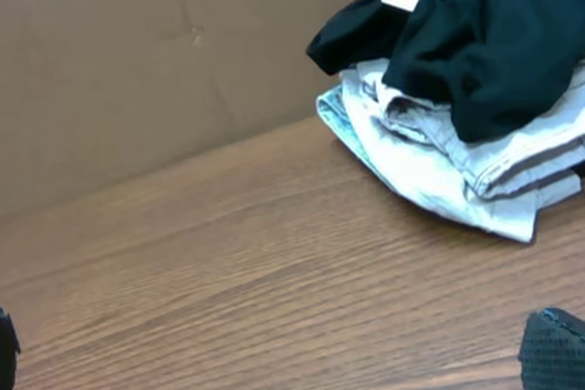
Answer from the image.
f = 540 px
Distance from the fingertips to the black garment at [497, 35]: 324 millimeters.
